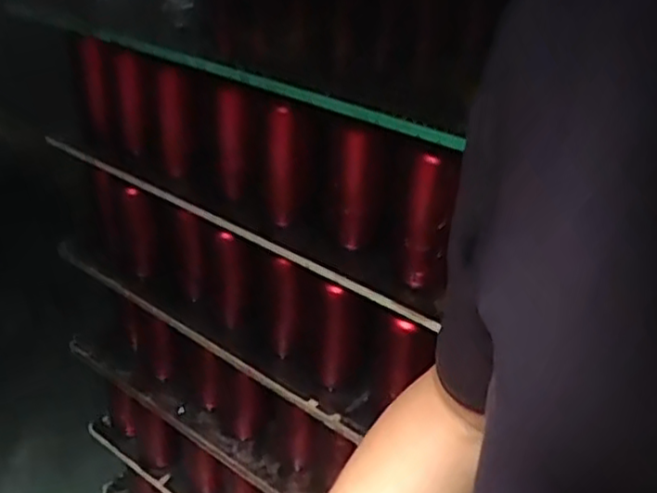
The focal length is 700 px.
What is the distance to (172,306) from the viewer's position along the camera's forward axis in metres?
1.035

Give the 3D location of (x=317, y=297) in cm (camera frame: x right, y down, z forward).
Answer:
(-1.5, 7.0, 96.4)

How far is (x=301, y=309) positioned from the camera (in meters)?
0.980

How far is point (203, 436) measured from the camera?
3.786ft

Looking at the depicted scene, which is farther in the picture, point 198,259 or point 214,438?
point 214,438

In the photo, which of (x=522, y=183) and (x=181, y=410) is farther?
(x=181, y=410)

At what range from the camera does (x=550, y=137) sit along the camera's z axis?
9.55 inches

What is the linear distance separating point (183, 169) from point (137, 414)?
559 millimetres

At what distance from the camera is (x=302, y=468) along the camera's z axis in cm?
106.8

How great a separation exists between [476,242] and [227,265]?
2.530ft

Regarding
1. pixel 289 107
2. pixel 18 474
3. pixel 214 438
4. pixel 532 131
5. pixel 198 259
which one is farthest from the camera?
pixel 18 474

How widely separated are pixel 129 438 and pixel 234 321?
44.7cm

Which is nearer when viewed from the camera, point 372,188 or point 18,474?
point 372,188

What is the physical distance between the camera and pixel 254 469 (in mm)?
1055

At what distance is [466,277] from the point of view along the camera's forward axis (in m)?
0.295

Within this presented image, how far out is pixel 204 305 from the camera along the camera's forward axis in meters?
1.053

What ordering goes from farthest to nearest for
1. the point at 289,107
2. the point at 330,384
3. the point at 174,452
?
the point at 174,452
the point at 330,384
the point at 289,107

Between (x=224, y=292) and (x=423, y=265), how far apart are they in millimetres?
410

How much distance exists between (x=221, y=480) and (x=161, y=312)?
1.260ft

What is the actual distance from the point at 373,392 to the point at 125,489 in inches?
34.49

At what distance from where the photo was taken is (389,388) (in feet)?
2.893

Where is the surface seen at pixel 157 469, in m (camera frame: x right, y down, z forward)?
(-0.323, 0.421, 1.316)

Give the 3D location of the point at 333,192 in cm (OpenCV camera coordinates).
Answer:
(0.6, -6.3, 80.8)
